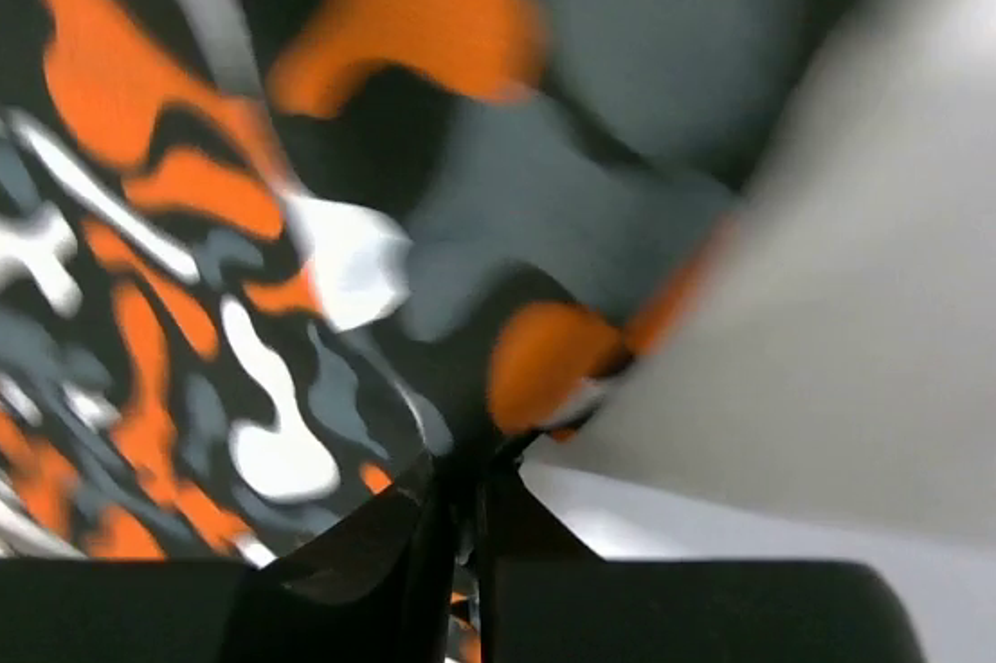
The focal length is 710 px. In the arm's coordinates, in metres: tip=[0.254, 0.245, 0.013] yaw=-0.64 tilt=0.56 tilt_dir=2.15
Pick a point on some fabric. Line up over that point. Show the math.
Fabric: at (355, 193)
Where the gripper would land: (469, 440)
Offset right in the image ≈ -0.019 m
Offset up in the image ≈ 0.053 m
Image right, in the arm's axes = (cos(yaw), sin(yaw)) = (cos(-0.64), sin(-0.64)) = (0.802, -0.597)
Image up, in the arm's axes = (-sin(yaw), cos(yaw)) = (0.597, 0.802)
Move = offset right × image right + offset up × image up = -0.019 × (0.802, -0.597) + 0.053 × (0.597, 0.802) = (0.016, 0.054) m
Goal = tip + move = (0.254, 0.245) + (0.016, 0.054) = (0.270, 0.299) m
Distance to move = √(0.016² + 0.054²) = 0.056 m
Lined up before the move (within 0.02 m)? 0.056 ≥ 0.02, so no
